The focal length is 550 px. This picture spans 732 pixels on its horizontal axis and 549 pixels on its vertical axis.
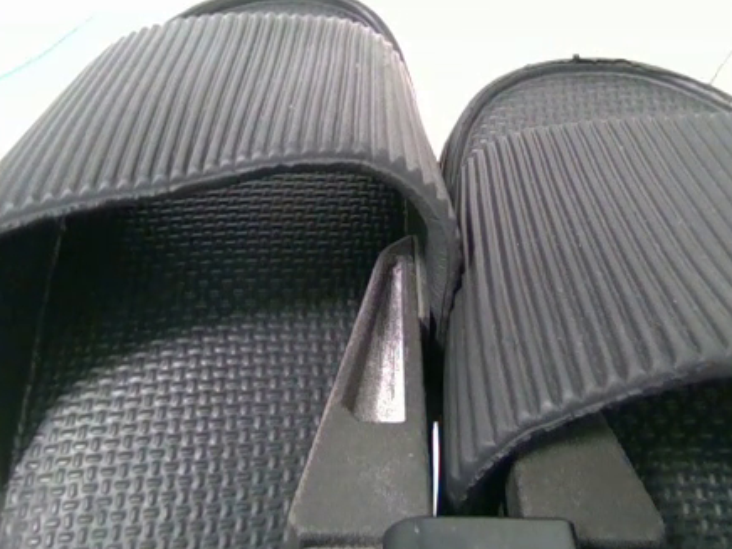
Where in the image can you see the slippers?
(677, 271)

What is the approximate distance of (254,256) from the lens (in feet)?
0.422

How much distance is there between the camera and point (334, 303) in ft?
0.395

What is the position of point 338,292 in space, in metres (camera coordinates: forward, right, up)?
(0.122, -0.006, -0.004)

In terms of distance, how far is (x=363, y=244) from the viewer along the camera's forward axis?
0.127 metres

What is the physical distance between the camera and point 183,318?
0.391 feet

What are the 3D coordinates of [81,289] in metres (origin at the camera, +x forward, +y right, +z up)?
(0.121, -0.060, -0.003)

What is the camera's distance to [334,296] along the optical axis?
12.2 cm

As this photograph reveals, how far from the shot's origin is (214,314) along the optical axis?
120 millimetres

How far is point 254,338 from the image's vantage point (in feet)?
0.378

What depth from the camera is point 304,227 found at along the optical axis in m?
0.130
